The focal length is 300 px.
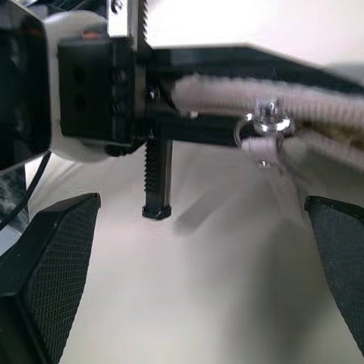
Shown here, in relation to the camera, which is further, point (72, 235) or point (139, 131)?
point (139, 131)

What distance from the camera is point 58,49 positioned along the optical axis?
10.5 cm

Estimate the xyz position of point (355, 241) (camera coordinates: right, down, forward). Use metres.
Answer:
(0.043, 0.015, 0.074)

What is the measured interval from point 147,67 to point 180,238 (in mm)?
87

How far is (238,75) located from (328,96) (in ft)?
0.111

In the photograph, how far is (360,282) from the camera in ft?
0.241

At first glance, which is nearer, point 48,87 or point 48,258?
point 48,258

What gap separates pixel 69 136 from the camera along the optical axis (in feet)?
0.366

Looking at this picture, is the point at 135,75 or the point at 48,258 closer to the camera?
the point at 48,258

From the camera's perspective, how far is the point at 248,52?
9.7 cm

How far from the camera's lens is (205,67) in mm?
102

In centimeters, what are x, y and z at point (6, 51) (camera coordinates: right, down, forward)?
(-4.8, -3.6, 8.1)

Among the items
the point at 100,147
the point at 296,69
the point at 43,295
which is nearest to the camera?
the point at 43,295

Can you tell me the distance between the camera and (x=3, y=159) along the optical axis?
0.082 meters

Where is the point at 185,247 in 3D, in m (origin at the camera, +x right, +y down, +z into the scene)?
(0.002, 0.033, 0.152)

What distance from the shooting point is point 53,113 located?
0.107 meters

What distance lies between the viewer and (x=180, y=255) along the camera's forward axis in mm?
150

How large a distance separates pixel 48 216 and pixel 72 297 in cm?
2.1

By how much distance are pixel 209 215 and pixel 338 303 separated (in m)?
0.079

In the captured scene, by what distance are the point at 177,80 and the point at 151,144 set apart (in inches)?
1.16

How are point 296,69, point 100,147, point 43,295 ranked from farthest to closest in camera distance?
1. point 100,147
2. point 296,69
3. point 43,295

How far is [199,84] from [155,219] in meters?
0.073

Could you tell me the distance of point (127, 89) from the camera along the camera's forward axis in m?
0.101
